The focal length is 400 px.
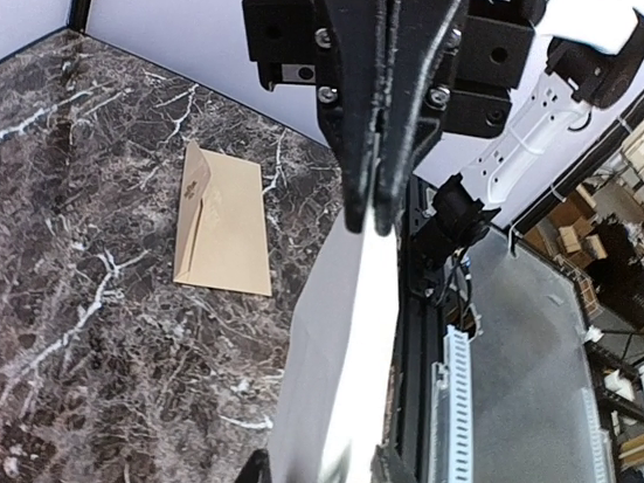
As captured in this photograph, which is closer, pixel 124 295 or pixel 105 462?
pixel 105 462

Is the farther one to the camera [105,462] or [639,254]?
[639,254]

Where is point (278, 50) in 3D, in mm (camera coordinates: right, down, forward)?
(-16, -71, 139)

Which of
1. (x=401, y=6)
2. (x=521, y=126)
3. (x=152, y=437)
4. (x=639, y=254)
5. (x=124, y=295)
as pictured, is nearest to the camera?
(x=401, y=6)

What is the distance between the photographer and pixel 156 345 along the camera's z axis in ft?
1.114

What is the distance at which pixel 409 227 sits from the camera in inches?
25.24

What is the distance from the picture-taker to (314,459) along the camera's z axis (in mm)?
78

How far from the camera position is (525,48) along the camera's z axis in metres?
0.117

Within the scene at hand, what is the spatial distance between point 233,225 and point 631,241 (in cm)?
366.9

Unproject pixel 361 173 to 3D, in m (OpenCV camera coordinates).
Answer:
(0.008, -0.013, 0.078)

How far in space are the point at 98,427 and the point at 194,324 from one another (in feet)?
0.456

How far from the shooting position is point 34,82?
455 millimetres

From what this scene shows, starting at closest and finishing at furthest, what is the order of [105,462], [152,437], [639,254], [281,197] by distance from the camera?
[105,462] → [152,437] → [281,197] → [639,254]

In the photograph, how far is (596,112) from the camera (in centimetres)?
60.6

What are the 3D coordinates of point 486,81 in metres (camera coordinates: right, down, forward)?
(0.060, -0.059, 0.131)

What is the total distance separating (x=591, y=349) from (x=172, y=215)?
0.832 m

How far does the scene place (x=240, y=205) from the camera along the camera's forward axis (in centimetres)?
49.9

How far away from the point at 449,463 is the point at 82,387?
39.3 cm

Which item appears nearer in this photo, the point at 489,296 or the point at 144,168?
the point at 144,168

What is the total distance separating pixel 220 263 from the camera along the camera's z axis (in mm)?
429

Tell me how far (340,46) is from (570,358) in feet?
2.637

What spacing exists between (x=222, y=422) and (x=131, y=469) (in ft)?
0.307

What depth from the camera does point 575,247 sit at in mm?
2996
